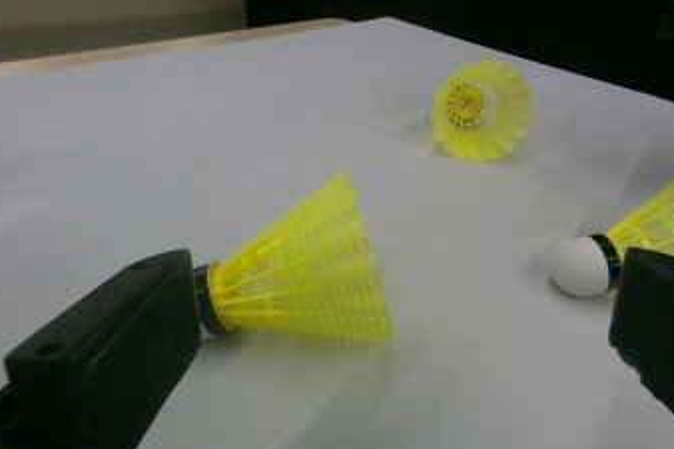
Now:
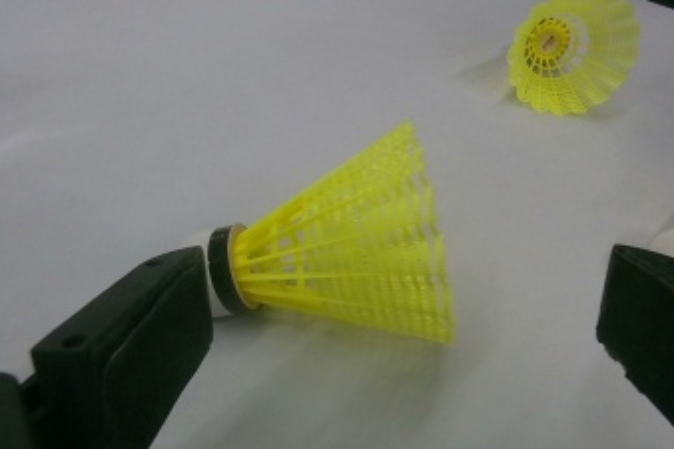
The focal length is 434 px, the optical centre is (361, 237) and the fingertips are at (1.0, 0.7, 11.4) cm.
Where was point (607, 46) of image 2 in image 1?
[510, 105]
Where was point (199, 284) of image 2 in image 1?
[185, 289]
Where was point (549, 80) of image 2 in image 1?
[469, 134]
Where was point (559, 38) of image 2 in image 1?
[474, 100]
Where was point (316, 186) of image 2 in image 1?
[276, 225]
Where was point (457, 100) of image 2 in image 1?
[394, 155]
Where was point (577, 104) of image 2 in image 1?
[493, 152]
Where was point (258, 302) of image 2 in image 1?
[234, 324]
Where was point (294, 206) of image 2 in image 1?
[259, 242]
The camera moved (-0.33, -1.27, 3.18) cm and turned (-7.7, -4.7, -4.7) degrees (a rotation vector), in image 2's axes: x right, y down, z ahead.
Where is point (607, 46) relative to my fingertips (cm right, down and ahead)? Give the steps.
In image 1: (510, 105)
Lens distortion: small
With the camera's turn undone = (510, 105) rotated by (7.7, 4.7, 4.7) degrees = (574, 48)
Shift in x = 574 - 607 = -33 px
Pixels from centre = 574 - 361 = 213 px
Depth = (focal length × move right - pixels from centre × move ahead) / shift = (434 × (-0.33) - 213 × 3.18) / (-33) = (-143.22 - 677.34) / (-33) = -820.56 / (-33) = 24.9 cm
Right of the camera ≈ 14.3 cm
Down from the camera ≈ -11.0 cm
Offset = (right, down, depth) - fingertips = (14.3, -11.0, 24.9) - (1.0, 0.7, 11.4) = (13.3, -11.7, 13.5) cm
Would the fingertips close on that exact spot? no
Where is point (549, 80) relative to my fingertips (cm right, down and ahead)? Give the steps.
In image 1: (469, 134)
Lens distortion: small
With the camera's turn undone = (469, 134) rotated by (7.7, 4.7, 4.7) degrees = (524, 78)
Shift in x = 524 - 549 = -25 px
Pixels from centre = 524 - 361 = 163 px
Depth = (focal length × move right - pixels from centre × move ahead) / shift = (434 × (-0.33) - 163 × 3.18) / (-25) = (-143.22 - 518.34) / (-25) = -661.56 / (-25) = 26.5 cm
Right of the camera = (x - centre x) × depth / focal length = (549 - 361) × 26.5 / 434 = 11.5 cm
Down from the camera = (y - centre y) × depth / focal length = (80 - 237) × 26.5 / 434 = -9.6 cm
Offset = (right, down, depth) - fingertips = (11.5, -9.6, 26.5) - (1.0, 0.7, 11.4) = (10.5, -10.3, 15.1) cm
Would the fingertips close on that exact spot? no
